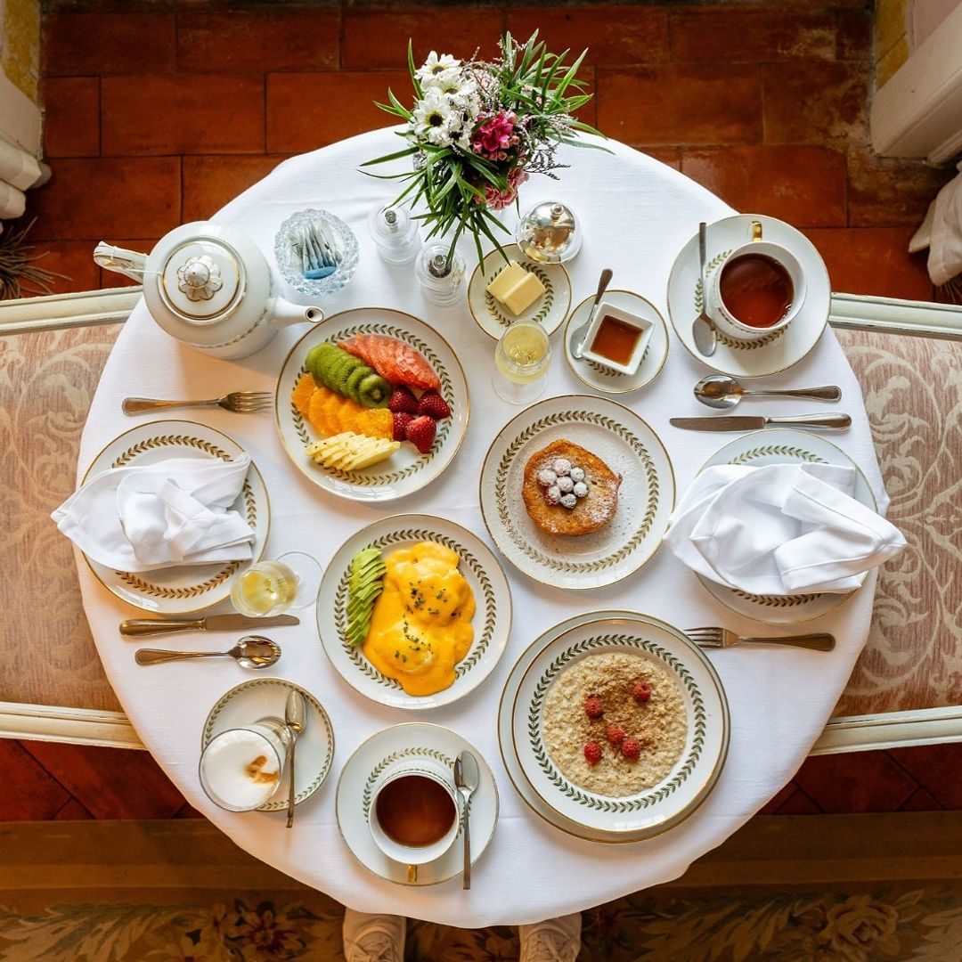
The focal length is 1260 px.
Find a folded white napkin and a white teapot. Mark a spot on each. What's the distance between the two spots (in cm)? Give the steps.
Folded white napkin: pixel (780, 529), depth ≈ 135.9 cm
White teapot: pixel (208, 289), depth ≈ 130.1 cm
Offset in the image plane ≈ 65.3 cm
Depth offset = 135.9 − 130.1 = 5.8 cm
Total distance = √(offset in the image plane² + depth offset²) = √(65.3² + 5.8²) = 65.6 cm
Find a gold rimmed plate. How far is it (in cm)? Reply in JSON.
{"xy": [616, 454], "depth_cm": 140.3}
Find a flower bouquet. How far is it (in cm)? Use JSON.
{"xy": [484, 133], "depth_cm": 119.3}
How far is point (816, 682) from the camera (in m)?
1.374
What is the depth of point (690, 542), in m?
1.355
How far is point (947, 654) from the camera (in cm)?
150.7
